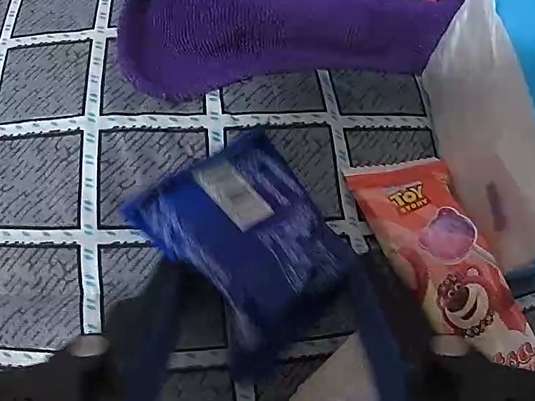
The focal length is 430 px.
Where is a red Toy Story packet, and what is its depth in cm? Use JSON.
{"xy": [436, 250], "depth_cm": 11.6}
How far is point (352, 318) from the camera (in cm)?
12.2
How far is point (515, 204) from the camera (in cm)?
10.6
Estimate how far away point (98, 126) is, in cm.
13.7
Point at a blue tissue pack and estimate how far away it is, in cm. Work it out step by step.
Pixel: (233, 215)
Edge pixels: (192, 165), (304, 327)
Span in pixels = sqrt((304 - 192)^2 + (327 - 165)^2) = 197 px
True span: about 5.7 cm
Distance from the camera = focal length * true span / span in pixels = 430 * 5.7 / 197 = 12.4 cm
